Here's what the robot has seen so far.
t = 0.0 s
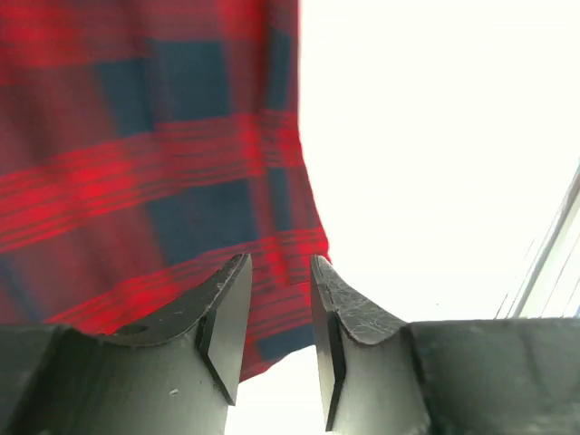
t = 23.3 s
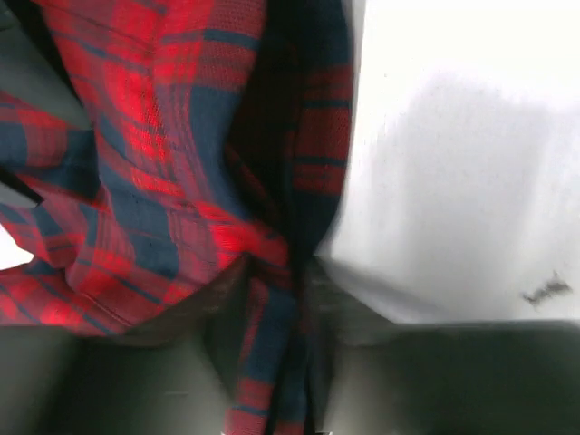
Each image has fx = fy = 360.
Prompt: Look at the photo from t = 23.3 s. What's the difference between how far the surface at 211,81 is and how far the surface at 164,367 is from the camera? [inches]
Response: About 2.3 inches.

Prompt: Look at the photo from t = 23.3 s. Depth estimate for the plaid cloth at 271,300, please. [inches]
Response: About 5.7 inches.

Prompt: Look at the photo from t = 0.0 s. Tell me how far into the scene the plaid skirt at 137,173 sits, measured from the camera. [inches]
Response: About 8.1 inches.

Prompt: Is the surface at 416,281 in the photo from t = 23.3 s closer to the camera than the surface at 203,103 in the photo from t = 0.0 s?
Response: Yes.

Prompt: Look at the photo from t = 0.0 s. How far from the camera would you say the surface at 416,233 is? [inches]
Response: About 11.4 inches.

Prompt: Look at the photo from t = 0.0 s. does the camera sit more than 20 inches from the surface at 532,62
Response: No.

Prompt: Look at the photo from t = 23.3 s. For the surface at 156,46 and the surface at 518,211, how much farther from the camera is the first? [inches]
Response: About 1.0 inches.

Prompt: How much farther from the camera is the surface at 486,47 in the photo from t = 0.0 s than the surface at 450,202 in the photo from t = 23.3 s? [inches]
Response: 7.7 inches.

